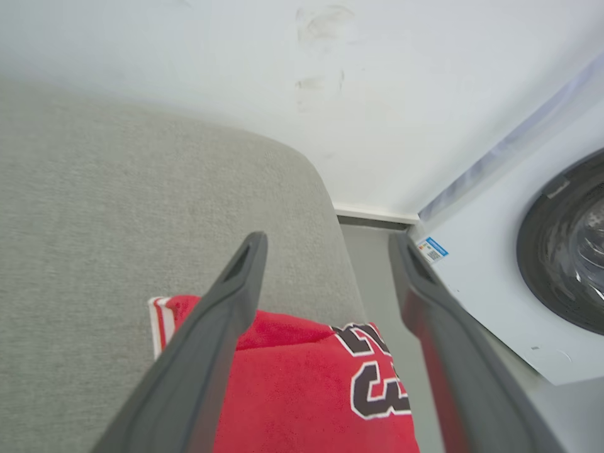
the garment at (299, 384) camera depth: 0.197 m.
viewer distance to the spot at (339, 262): 0.342 m.
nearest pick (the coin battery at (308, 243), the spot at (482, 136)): Coin battery not visible.
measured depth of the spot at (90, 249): 0.227 m.
